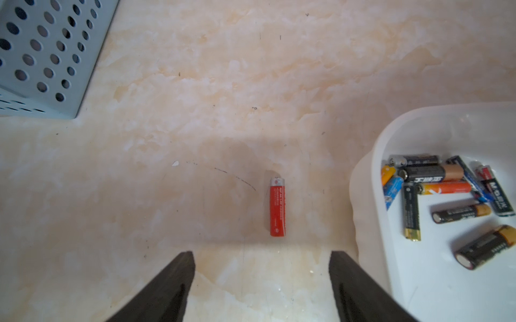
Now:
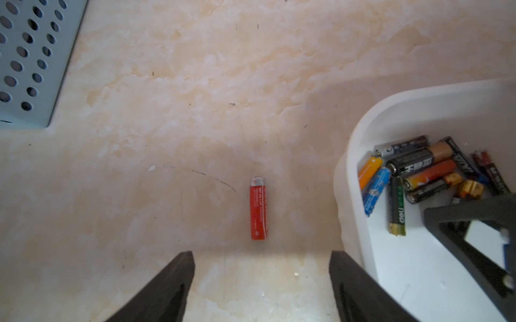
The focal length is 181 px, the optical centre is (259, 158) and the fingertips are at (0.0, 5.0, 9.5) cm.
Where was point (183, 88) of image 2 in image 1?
[207, 90]
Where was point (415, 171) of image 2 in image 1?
[425, 182]
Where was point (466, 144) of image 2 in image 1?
[472, 161]
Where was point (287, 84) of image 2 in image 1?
[307, 92]
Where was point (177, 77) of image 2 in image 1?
[202, 79]
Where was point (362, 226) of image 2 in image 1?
[385, 229]
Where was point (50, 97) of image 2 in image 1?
[80, 90]
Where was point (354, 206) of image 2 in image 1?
[378, 210]
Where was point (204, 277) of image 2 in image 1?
[223, 269]
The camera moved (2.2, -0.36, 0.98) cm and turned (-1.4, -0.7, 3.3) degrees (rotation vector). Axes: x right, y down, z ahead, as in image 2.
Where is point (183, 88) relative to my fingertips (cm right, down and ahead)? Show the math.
In image 1: (207, 90)
Lens distortion: small
With the camera's turn undone = (207, 90) rotated by (1.4, 0.7, -3.3) degrees = (205, 88)
Disparity in x = 205 - 183 = 22 px
Pixels from centre = 205 - 259 = -54 px
Depth = (focal length * move right - pixels from centre * move ahead) / disparity = (181 * 2.2 - (-54) * 0.98) / 22 = (398.2 - (-52.92)) / 22 = 451.12 / 22 = 20.5 cm
Right of the camera: about -8.7 cm
Down from the camera: about -7.5 cm
Offset = (right, down, depth) - fingertips = (-8.7, -7.5, 20.5) - (0.0, 5.0, 9.5) = (-8.7, -12.5, 11.0) cm
Would the fingertips close on that exact spot? no
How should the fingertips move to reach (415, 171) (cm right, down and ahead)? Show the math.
In image 1: (425, 182)
Lens distortion: small
With the camera's turn undone = (425, 182) rotated by (1.4, 0.7, -3.3) degrees = (430, 168)
Disparity in x = 430 - 415 = 15 px
Pixels from centre = 430 - 259 = 171 px
Depth = (focal length * move right - pixels from centre * move ahead) / disparity = (181 * 2.2 - 171 * 0.98) / 15 = (398.2 - 167.58) / 15 = 230.62 / 15 = 15.4 cm
Right of the camera = (x - centre x) * depth / focal length = (415 - 259) * 15.4 / 181 = 13.3 cm
Down from the camera = (y - centre y) * depth / focal length = (171 - 158) * 15.4 / 181 = 1.1 cm
Offset = (right, down, depth) - fingertips = (13.3, 1.1, 15.4) - (0.0, 5.0, 9.5) = (13.3, -3.9, 5.9) cm
Would the fingertips close on that exact spot? no
